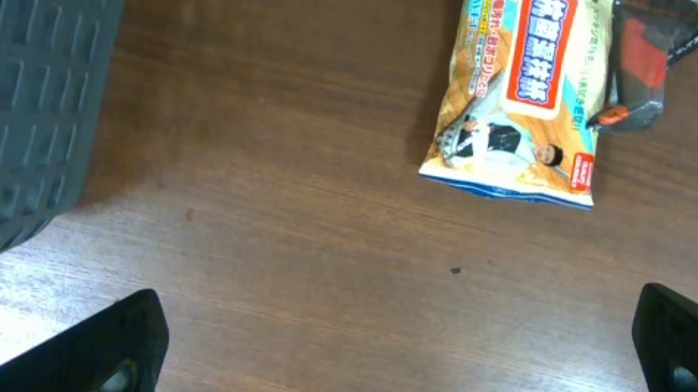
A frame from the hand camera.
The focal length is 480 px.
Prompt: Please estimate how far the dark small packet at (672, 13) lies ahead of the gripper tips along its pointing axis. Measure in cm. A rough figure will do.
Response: 30

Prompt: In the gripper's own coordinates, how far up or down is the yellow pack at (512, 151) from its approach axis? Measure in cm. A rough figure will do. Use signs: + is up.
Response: -9

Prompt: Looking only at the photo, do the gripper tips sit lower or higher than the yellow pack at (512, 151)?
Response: lower

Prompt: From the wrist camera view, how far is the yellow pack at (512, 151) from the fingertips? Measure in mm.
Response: 269

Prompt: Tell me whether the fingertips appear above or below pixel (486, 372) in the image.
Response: above

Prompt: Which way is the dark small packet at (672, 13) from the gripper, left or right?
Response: right

